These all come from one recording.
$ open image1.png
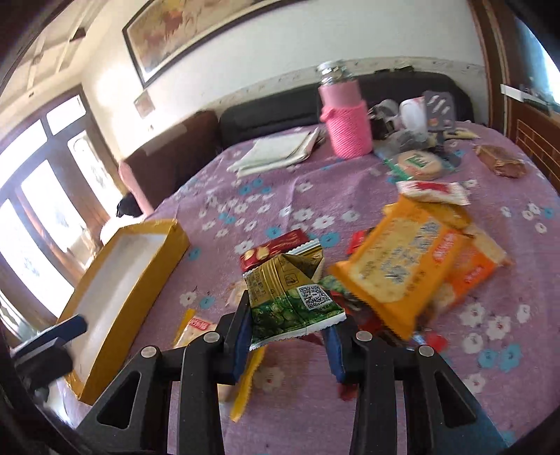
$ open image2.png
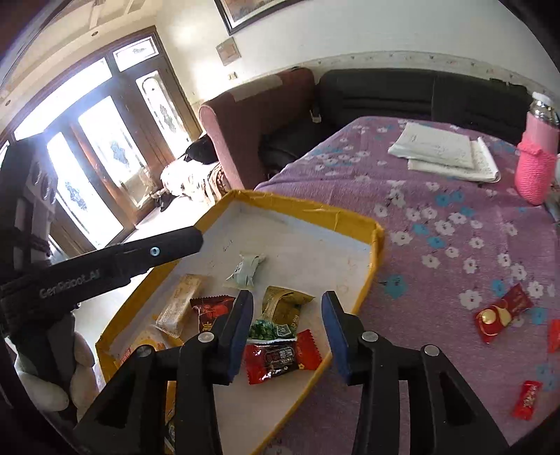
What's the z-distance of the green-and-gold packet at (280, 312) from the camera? 18.7cm
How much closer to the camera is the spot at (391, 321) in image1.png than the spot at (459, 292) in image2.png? 3.0cm
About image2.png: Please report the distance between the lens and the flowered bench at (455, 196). 23.3cm
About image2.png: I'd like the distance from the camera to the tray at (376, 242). 18.8cm
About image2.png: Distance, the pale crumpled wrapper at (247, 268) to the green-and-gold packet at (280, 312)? 7.1cm
